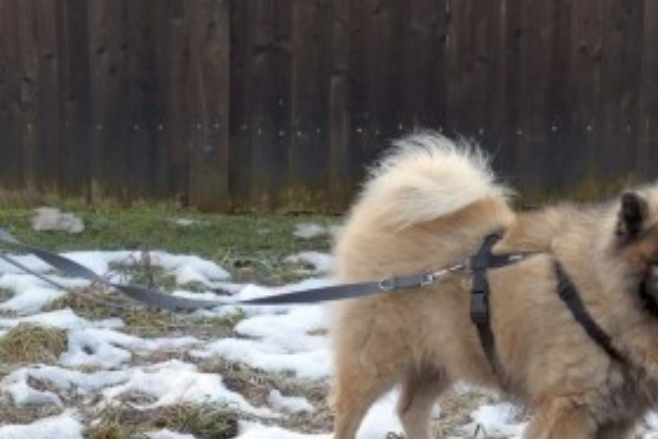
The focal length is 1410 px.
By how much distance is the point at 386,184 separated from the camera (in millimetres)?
4460

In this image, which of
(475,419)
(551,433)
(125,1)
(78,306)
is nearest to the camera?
(551,433)

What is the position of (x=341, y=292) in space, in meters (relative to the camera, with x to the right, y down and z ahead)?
(0.04, 0.22, 4.22)

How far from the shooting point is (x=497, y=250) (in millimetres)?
4213

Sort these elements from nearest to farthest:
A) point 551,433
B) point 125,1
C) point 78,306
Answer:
point 551,433
point 78,306
point 125,1

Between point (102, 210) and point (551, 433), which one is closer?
point (551, 433)

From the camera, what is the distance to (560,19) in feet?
24.0

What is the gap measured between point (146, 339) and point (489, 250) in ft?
6.50

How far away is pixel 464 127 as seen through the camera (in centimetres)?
739

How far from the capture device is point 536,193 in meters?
7.45

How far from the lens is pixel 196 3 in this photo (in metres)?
7.30

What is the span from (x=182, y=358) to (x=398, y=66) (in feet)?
8.15

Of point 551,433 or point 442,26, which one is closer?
point 551,433

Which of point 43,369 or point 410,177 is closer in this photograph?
point 410,177

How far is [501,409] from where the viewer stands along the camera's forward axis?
202 inches

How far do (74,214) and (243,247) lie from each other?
100cm

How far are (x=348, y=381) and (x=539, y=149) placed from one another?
10.9 feet

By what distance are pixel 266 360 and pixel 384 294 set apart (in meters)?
1.25

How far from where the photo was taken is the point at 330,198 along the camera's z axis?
24.6 feet

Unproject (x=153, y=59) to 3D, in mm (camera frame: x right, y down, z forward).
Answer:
(-922, -846, 7378)

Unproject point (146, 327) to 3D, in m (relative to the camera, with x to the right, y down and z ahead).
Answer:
(-0.76, 0.45, 5.86)

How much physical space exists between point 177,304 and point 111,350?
1.29m

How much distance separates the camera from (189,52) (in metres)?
7.34
